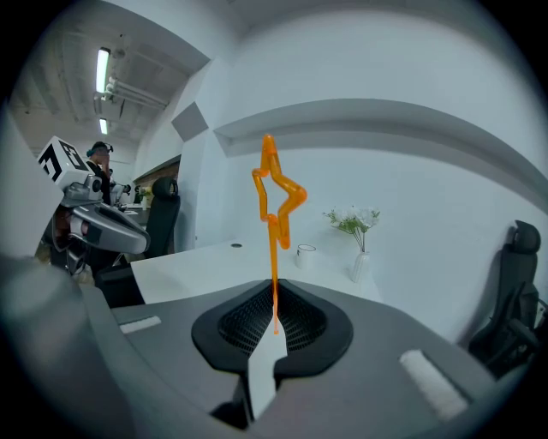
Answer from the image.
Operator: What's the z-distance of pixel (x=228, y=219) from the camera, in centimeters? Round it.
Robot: 87 centimeters.
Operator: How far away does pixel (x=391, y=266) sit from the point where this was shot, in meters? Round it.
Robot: It's about 0.44 meters away.
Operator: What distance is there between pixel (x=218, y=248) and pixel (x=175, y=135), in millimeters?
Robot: My estimate is 1562 millimeters.
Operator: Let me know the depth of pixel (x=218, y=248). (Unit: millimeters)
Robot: Somewhere near 646 millimeters.
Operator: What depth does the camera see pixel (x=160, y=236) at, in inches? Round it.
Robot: The camera is 25 inches from pixel (x=160, y=236).
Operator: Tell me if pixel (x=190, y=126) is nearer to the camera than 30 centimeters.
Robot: no
